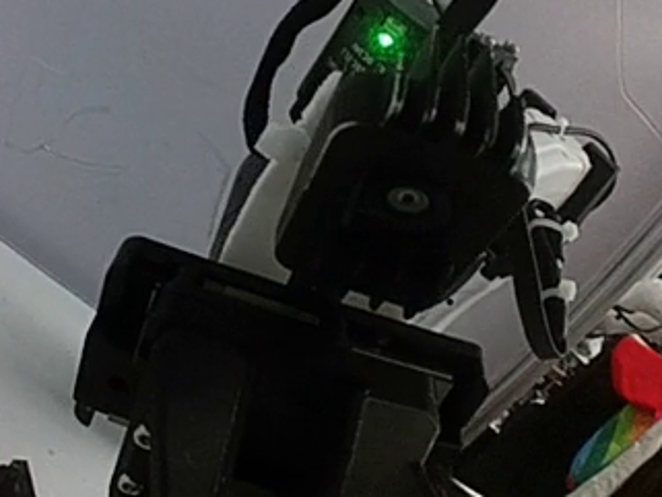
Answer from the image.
The photo places the spot at 178,328 at a depth of sixteen centimetres.
Seen from the camera, the spot at 601,1 lies at a depth of sixty-seven centimetres.
Judging by eye, the spot at 52,297 is seventy-two centimetres from the camera.
Between the spot at 69,361 and the spot at 510,370, the one closer to the camera is the spot at 69,361.
The 3D distance between the spot at 178,328 and the spot at 69,361 comes to fifty-six centimetres.
